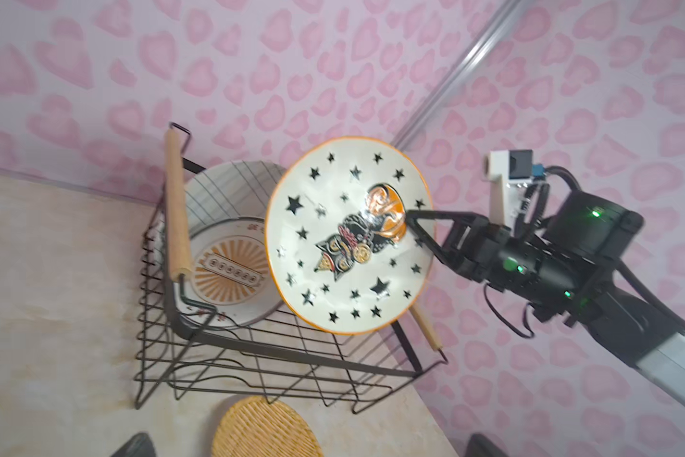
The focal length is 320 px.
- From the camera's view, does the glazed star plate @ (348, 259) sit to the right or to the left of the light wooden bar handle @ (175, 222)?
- right
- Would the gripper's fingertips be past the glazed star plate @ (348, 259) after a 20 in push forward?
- yep
